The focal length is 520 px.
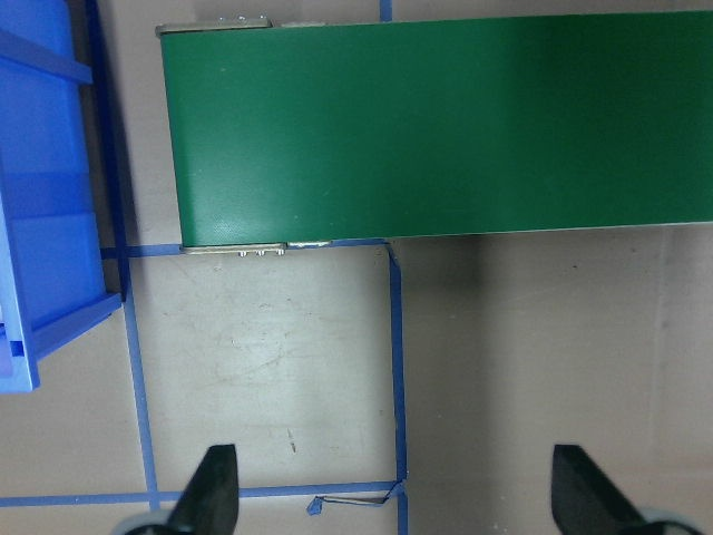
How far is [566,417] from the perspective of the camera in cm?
48.8

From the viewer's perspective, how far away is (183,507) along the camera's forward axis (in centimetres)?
11.2

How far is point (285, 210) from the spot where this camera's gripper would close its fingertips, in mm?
254

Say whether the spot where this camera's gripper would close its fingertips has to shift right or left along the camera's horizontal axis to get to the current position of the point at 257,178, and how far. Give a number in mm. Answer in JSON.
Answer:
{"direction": "left", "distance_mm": 87}

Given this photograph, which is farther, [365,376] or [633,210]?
[365,376]

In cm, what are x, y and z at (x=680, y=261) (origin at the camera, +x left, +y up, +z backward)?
(-28.7, 0.7, -46.2)

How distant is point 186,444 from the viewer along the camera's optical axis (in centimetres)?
48.9

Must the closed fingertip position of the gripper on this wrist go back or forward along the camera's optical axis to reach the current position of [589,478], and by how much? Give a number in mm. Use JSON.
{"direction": "back", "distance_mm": 36}

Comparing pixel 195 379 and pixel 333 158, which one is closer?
pixel 333 158

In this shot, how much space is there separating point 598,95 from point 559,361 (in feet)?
0.775

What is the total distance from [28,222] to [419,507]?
416 mm

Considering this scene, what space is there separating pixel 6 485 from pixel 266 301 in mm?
315

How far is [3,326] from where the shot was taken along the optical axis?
34.6 centimetres

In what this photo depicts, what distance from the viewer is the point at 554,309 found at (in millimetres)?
469

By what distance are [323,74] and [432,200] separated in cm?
11.9

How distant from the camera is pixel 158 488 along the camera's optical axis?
497mm

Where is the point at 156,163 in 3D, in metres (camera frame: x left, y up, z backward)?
(0.174, 0.091, -0.442)

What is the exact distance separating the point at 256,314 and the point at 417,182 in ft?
0.630

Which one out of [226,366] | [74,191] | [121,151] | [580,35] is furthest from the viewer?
[226,366]

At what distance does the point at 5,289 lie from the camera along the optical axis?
320mm

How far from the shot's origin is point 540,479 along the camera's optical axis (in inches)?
19.65

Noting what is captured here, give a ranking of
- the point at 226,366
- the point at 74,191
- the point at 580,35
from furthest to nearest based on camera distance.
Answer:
the point at 226,366 → the point at 74,191 → the point at 580,35

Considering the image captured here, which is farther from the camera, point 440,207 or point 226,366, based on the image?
point 226,366

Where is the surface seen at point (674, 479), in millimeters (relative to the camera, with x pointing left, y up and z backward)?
(-307, -205, -501)

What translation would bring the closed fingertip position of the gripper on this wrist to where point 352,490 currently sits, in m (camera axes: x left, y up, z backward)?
(0.019, -0.156, -0.339)

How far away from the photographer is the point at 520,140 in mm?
377

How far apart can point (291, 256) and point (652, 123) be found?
30.1 centimetres
